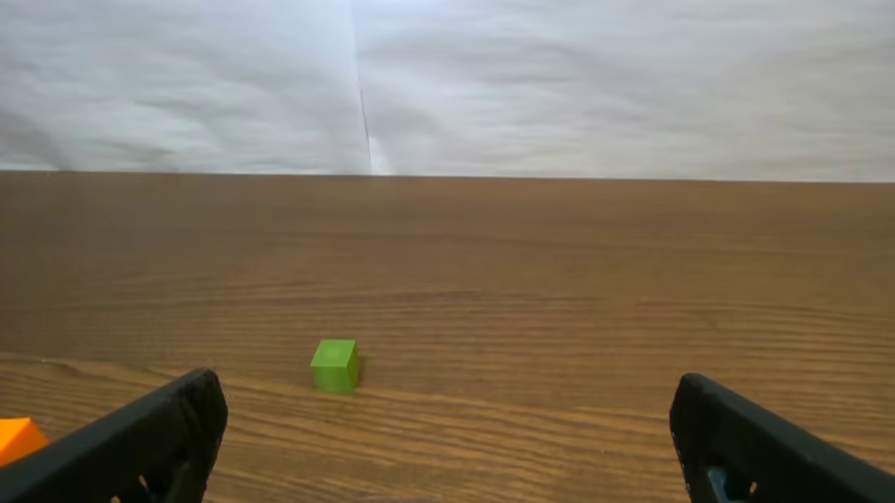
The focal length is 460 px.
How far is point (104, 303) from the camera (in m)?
0.436
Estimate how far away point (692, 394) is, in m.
0.090
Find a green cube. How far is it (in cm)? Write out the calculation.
Pixel: (333, 363)
Edge pixels: (334, 340), (334, 391)
Apparent span = 391 - 340 = 51 px
True span ≈ 3.7 cm
Distance from the camera = focal length * true span / apparent span = 460 * 3.7 / 51 = 33.4 cm
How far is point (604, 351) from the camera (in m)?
0.351
